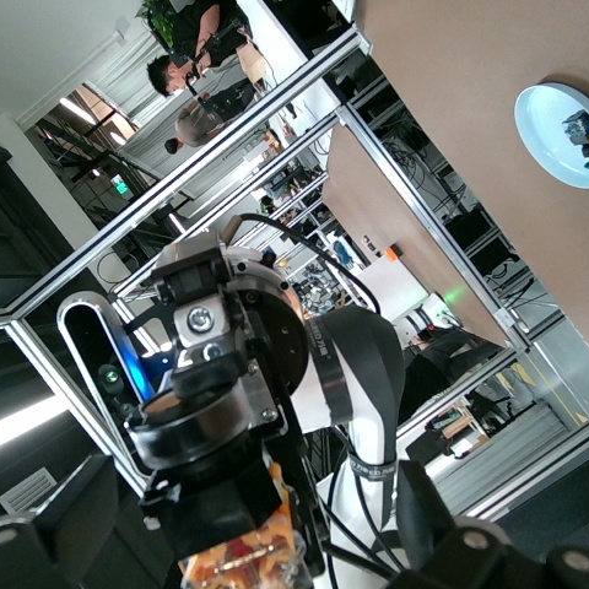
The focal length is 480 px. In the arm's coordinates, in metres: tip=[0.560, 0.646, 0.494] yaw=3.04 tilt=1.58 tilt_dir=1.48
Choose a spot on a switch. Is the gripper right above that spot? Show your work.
Switch: pixel (246, 558)
Spot straight below the gripper: (273, 459)
Gap right in the picture ≈ 0.008 m, ignoring height (the point only appears left of the landing spot because of the viewpoint)
Gap up in the picture ≈ 0.028 m, ignoring height (the point only appears below the landing spot because of the viewpoint)
Picture right, in the arm's axes = (cos(yaw), sin(yaw)) = (cos(3.04), sin(3.04)) = (-0.995, 0.101)
Picture up, in the arm's axes = (-sin(yaw), cos(yaw)) = (-0.101, -0.995)
Move = gap right · picture right + gap up · picture up = 0.008 · (-0.995, 0.101) + 0.028 · (-0.101, -0.995) = (-0.011, -0.027) m
Target = tip + move = (0.560, 0.646) + (-0.011, -0.027) = (0.549, 0.619) m
Length of the move = √((-0.011)² + (-0.027)²) = 0.029 m
Lined up (within 0.02 m)? 0.029 ≥ 0.02, so no
